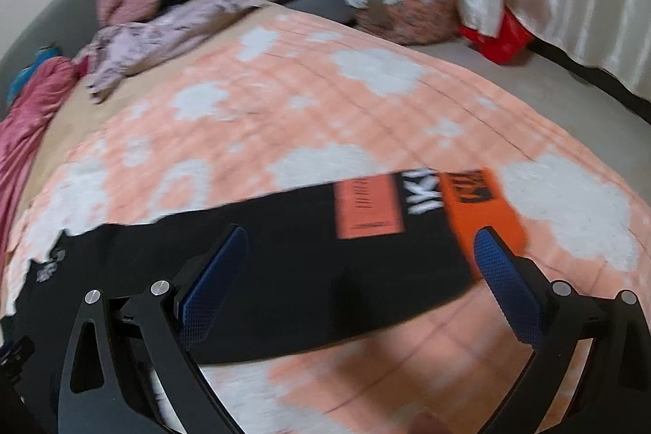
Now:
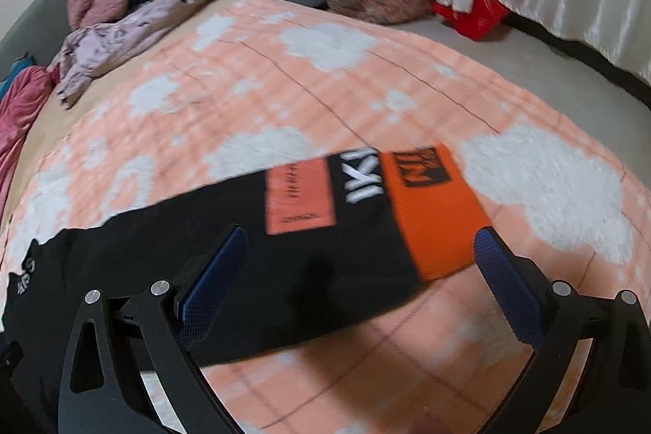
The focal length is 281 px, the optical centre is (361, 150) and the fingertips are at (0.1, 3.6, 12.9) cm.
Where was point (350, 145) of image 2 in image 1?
[410, 165]
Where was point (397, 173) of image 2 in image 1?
[454, 191]
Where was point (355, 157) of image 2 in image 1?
[417, 175]
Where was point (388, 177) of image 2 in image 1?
[446, 193]
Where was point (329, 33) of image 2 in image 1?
[379, 59]
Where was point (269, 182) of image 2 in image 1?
[340, 193]
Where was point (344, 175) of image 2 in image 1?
[405, 191]
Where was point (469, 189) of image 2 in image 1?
[509, 206]
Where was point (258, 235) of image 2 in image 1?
[331, 239]
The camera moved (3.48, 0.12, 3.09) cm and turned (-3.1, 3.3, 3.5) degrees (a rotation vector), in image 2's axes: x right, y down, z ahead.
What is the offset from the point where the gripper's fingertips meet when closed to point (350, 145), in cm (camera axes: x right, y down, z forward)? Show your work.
Match in image 1: (410, 165)
Lens distortion: small
Corrected for the turn = (410, 165) rotated by (3.1, -3.3, -3.5) degrees = (394, 147)
Shift in x = 394 - 350 = 44 px
Pixels from centre = 394 - 361 = 33 px
Depth = (focal length · move right - pixels from centre · move ahead) / shift = (281 · 3.48 - 33 · 3.09) / 44 = (977.88 - 101.97) / 44 = 875.91 / 44 = 19.9 cm
Right of the camera = (x - centre x) · depth / focal length = (350 - 361) · 19.9 / 281 = -0.8 cm
Down from the camera = (y - centre y) · depth / focal length = (145 - 150) · 19.9 / 281 = -0.4 cm
Offset = (right, down, depth) - fingertips = (-0.8, -0.4, 19.9) - (0.1, 3.6, 12.9) = (-0.9, -4.0, 7.0) cm
Would closing now pinch that exact spot? no
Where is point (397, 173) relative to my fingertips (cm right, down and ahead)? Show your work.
Match in image 1: (454, 191)
Lens distortion: too large to triangulate
Estimated depth ≈ 17.2 cm
Right of the camera = (x - centre x) · depth / focal length = (397 - 361) · 17.2 / 281 = 2.2 cm
Down from the camera = (y - centre y) · depth / focal length = (173 - 150) · 17.2 / 281 = 1.4 cm
Offset = (right, down, depth) - fingertips = (2.2, 1.4, 17.2) - (0.1, 3.6, 12.9) = (2.1, -2.2, 4.3) cm
Would closing now pinch that exact spot? no
